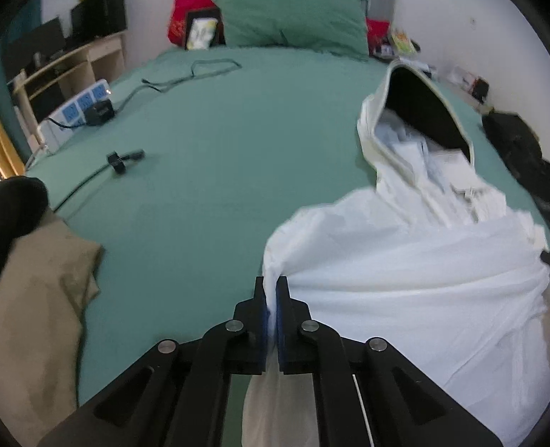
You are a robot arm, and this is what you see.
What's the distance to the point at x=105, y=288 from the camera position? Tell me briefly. 11.8 centimeters or so.
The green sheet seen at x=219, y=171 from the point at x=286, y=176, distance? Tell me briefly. 6.1 centimeters or so.
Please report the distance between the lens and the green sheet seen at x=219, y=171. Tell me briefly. 19.2 centimeters.
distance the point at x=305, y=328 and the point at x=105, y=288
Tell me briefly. Around 14.1 centimeters.
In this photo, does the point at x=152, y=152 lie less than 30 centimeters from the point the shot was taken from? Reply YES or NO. YES.
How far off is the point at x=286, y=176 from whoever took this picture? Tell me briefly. Around 19.1 centimeters.
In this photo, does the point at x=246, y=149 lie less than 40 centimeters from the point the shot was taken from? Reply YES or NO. YES.
